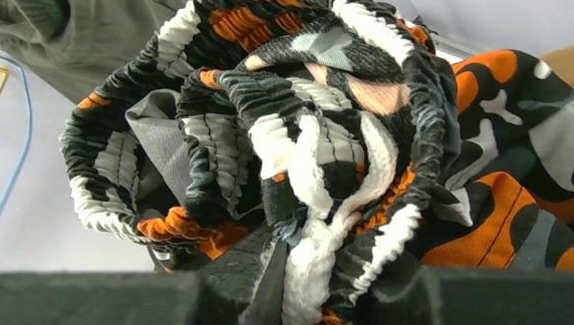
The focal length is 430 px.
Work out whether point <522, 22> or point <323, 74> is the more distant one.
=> point <522, 22>
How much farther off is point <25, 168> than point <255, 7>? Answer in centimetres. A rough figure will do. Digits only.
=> 56
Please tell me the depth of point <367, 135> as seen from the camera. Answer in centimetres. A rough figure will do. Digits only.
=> 10
